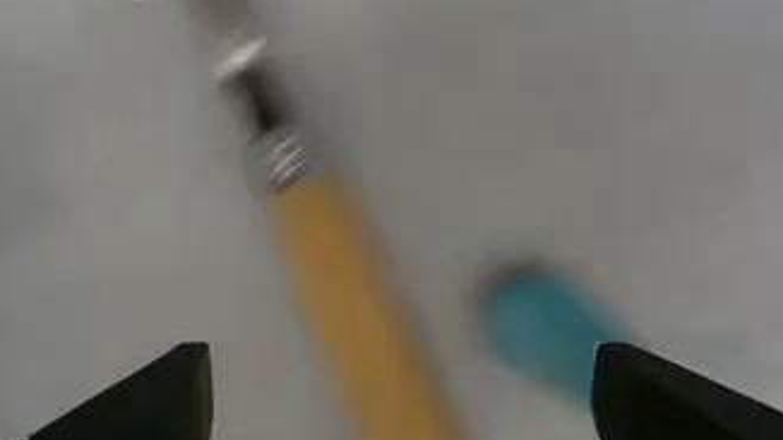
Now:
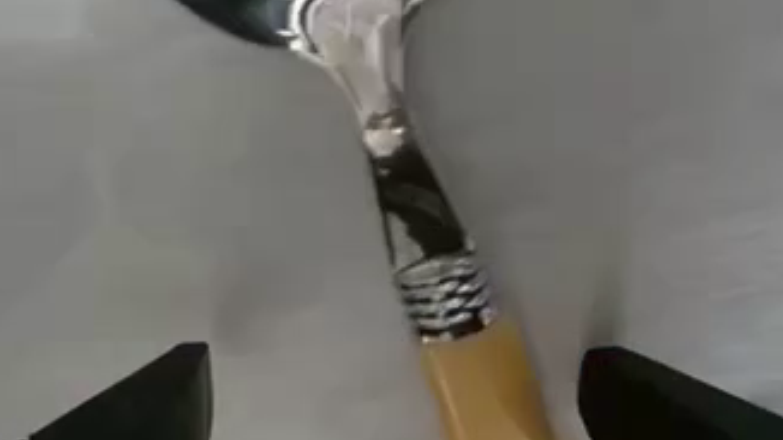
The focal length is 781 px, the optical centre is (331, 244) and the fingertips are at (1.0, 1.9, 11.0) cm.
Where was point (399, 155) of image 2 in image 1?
[252, 64]
